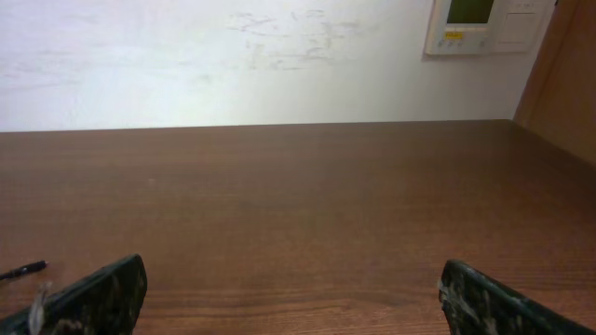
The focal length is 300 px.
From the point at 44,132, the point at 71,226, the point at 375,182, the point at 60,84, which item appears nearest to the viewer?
the point at 71,226

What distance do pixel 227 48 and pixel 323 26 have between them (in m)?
0.18

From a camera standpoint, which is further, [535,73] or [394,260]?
[535,73]

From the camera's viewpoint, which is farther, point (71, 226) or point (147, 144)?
point (147, 144)

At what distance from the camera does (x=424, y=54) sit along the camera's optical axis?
22.90 inches

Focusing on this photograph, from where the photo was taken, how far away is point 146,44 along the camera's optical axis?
528 millimetres

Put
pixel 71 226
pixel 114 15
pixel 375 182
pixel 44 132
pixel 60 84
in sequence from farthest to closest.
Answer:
pixel 44 132, pixel 60 84, pixel 114 15, pixel 375 182, pixel 71 226

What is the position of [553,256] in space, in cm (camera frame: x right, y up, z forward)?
(28.2, -9.8, 32.6)

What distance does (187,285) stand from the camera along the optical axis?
0.29m

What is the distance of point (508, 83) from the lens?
630 millimetres

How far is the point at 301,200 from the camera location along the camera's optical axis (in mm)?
408

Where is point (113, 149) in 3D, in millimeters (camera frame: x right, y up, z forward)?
(-320, 30, 527)

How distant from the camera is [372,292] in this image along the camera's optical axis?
285mm

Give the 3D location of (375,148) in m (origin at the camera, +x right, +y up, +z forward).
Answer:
(0.145, 0.032, 0.544)

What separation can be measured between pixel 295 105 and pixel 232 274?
15.45 inches

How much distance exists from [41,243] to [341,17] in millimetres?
545

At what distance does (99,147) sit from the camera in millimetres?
534

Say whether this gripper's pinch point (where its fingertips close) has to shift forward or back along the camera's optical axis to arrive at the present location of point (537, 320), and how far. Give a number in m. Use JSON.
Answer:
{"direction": "back", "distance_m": 0.034}

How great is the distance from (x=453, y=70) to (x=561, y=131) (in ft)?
0.74

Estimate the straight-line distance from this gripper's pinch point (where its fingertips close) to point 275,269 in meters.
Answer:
0.23

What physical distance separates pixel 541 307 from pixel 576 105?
668mm

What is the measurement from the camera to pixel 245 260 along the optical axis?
1.043ft

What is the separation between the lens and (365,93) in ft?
2.01

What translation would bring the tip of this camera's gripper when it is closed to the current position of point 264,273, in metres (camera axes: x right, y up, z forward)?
(-0.030, -0.072, 0.208)

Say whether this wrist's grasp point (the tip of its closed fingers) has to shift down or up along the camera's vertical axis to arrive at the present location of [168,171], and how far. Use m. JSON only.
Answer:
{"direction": "up", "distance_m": 0.026}

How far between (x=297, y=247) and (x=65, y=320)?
0.928ft

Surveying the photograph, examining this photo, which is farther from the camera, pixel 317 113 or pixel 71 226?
pixel 317 113
